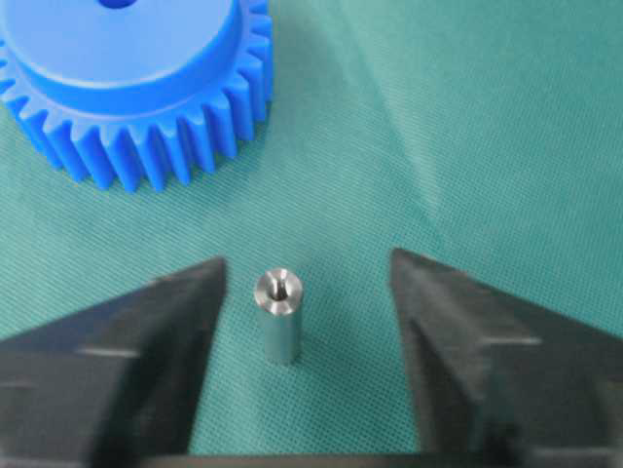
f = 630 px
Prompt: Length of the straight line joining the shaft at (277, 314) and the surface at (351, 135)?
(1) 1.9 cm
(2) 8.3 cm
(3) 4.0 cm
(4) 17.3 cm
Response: (2) 8.3 cm

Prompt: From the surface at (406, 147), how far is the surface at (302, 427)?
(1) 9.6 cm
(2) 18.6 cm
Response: (1) 9.6 cm

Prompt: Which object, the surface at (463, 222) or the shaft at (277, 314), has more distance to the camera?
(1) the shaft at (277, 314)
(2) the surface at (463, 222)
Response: (2) the surface at (463, 222)

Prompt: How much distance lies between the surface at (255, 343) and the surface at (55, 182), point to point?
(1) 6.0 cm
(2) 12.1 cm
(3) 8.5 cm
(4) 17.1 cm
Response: (3) 8.5 cm

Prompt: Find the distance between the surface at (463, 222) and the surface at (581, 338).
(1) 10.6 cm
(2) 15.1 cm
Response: (1) 10.6 cm

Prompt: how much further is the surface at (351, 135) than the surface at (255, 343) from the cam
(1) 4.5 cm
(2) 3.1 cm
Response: (2) 3.1 cm

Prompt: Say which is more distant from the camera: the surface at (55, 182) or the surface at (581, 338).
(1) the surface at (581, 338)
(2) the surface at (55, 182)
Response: (2) the surface at (55, 182)

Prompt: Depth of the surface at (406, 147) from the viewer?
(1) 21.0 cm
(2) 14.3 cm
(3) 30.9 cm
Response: (1) 21.0 cm

